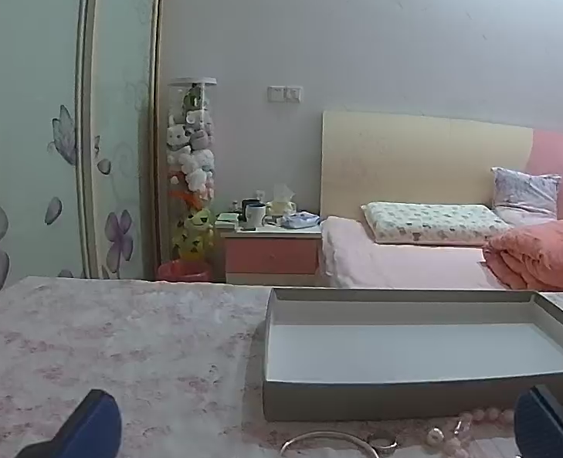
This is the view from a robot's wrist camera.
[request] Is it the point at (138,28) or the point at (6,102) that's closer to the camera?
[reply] The point at (6,102).
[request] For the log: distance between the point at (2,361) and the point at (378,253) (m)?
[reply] 1.64 m.
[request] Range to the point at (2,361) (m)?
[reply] 0.40 m.
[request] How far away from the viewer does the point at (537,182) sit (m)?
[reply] 2.29 m.
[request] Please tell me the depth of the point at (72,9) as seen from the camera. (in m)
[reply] 1.41 m.
